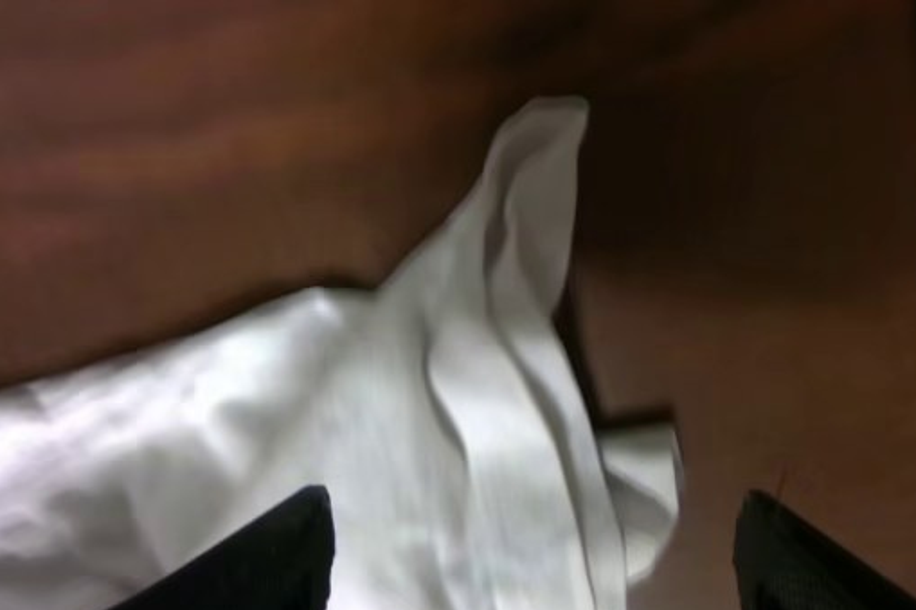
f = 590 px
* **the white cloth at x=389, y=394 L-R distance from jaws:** left: 4.3 centimeters
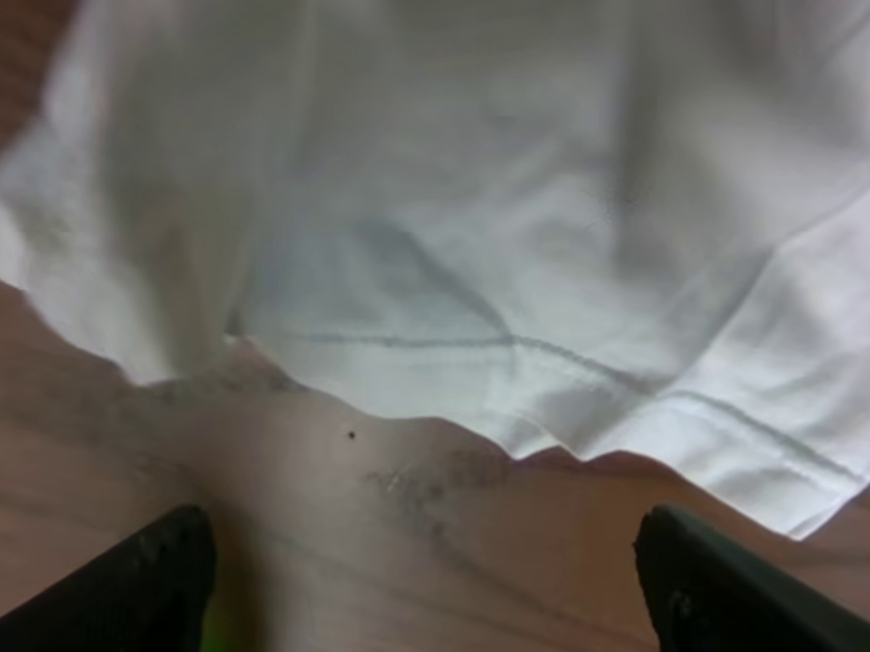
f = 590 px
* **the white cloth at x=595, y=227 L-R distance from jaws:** right: 3.8 centimeters
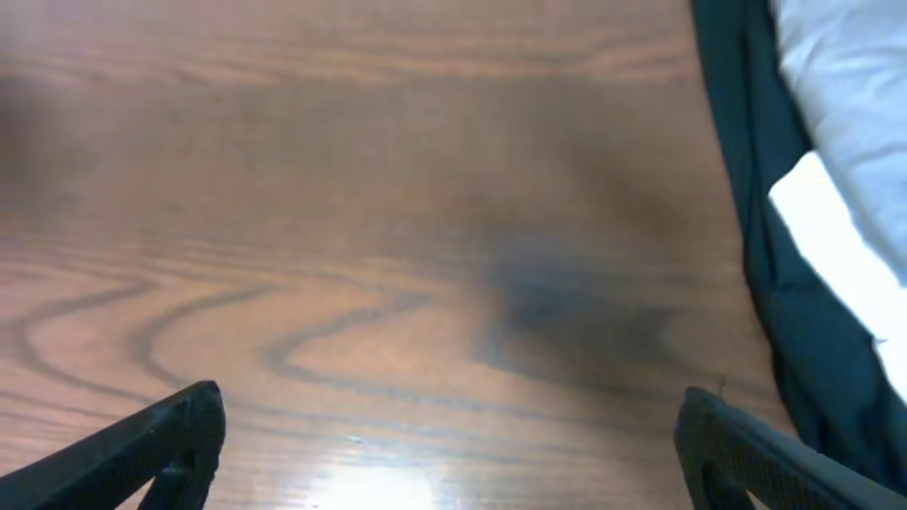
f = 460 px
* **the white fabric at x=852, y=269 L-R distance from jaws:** right: 21.7 centimeters
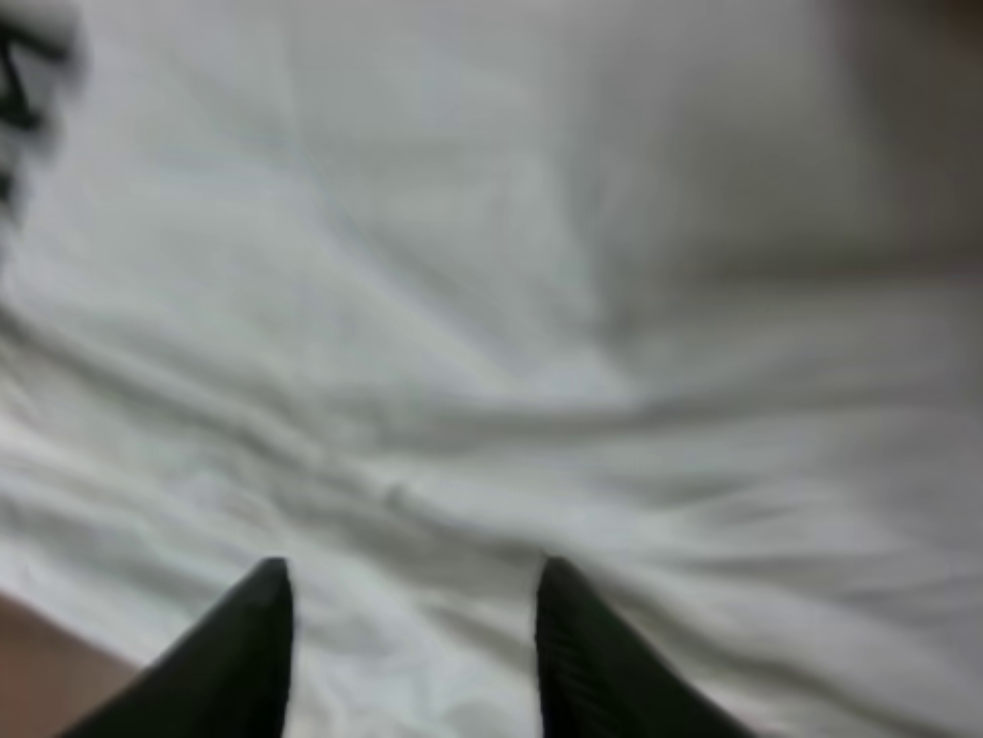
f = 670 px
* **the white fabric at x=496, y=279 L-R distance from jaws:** right: 2.7 centimeters
